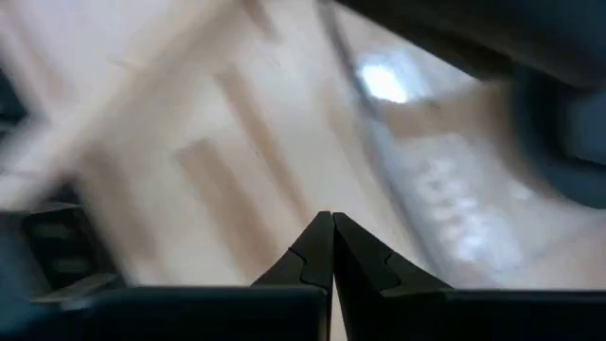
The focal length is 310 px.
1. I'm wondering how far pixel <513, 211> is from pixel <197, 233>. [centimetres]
roughly 18.1 cm
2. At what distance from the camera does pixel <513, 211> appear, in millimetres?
175 mm, roughly.
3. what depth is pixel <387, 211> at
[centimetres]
17.5 cm from the camera.
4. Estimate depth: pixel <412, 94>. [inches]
Maybe 6.9 in.
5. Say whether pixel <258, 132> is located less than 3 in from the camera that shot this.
No.
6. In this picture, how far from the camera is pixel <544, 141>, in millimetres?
Roughly 172 mm.
